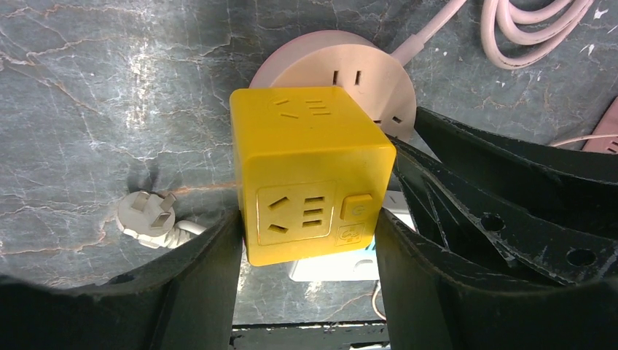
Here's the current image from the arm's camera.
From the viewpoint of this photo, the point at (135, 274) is 3.1 in away.
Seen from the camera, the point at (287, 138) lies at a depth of 4.5 in.
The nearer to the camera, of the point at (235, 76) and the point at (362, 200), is the point at (362, 200).
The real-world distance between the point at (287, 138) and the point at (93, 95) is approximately 4.8 in.
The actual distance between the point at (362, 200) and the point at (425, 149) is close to 5.3 in.
